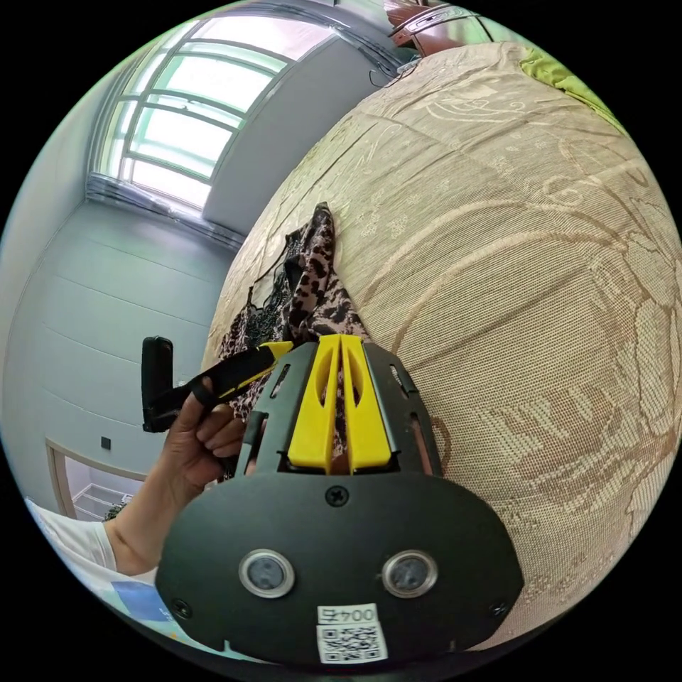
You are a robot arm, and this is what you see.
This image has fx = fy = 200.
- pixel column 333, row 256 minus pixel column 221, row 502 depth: 26.2 centimetres.
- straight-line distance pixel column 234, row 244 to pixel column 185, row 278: 77.6 centimetres.
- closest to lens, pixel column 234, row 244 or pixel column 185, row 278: Pixel column 185, row 278.
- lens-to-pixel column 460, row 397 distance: 12.2 centimetres.
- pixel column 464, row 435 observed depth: 11.2 centimetres.
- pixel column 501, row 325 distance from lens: 11.2 centimetres.
